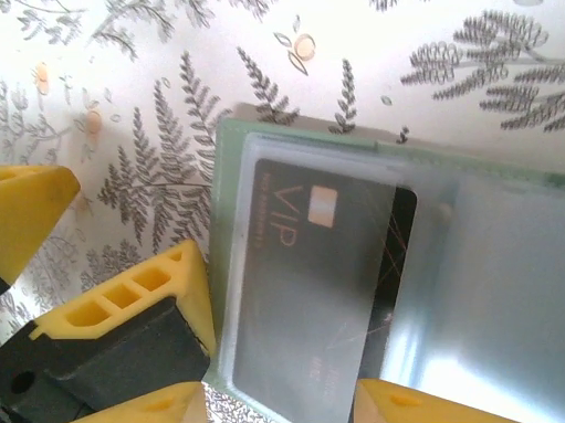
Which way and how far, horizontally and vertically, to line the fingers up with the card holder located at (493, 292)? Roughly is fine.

Adjust 5 cm right and 1 cm up.

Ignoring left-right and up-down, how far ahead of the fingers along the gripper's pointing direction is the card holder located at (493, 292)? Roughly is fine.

2 cm forward.

